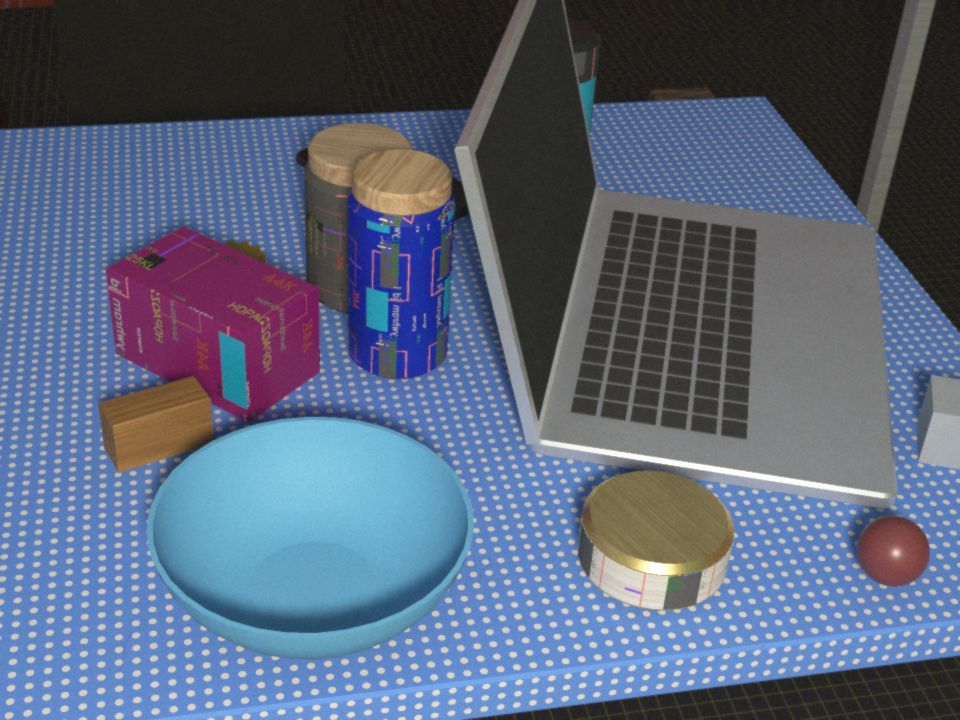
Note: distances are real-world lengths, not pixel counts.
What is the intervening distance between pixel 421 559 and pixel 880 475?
29.1cm

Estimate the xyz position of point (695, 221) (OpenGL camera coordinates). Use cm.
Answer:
(16.7, 10.7, -110.2)

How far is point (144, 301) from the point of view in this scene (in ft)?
2.938

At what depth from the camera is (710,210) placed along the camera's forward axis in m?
1.120

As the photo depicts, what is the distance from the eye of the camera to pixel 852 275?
1.052 meters

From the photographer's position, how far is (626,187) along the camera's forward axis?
116.8 centimetres

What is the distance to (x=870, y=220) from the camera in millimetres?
2704

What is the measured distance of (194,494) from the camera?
0.782m

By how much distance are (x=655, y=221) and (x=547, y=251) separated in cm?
19.0

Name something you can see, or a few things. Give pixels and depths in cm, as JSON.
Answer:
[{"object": "box", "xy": [215, 321], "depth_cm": 86.2}, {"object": "can", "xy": [655, 540], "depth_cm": 77.4}]

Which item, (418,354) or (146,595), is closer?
(146,595)

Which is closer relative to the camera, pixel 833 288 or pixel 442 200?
pixel 442 200

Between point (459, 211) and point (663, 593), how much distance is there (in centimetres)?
43.3

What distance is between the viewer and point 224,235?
42.24 inches

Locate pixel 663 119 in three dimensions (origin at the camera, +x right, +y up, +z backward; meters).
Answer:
(0.164, 0.216, -1.274)

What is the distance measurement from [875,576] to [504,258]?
27.5 centimetres

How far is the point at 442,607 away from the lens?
77.3cm

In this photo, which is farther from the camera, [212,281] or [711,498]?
[212,281]
